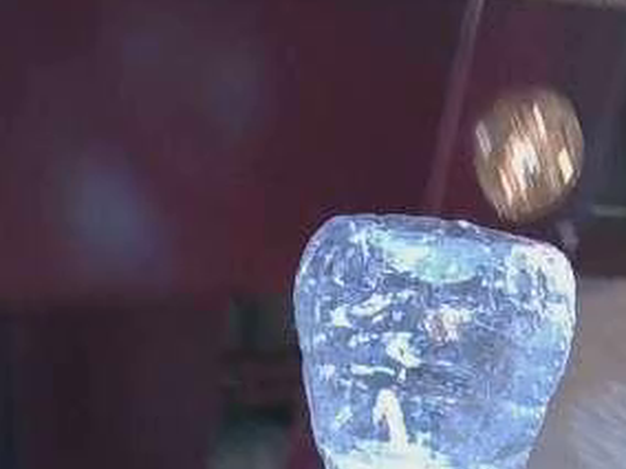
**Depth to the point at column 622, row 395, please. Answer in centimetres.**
151.9 cm

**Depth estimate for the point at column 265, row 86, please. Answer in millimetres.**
260 mm

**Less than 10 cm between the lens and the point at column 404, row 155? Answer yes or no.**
no

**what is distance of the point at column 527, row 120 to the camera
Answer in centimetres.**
29.7 cm

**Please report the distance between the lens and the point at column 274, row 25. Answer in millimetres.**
254 mm

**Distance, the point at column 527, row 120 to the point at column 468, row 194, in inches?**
1.3 in

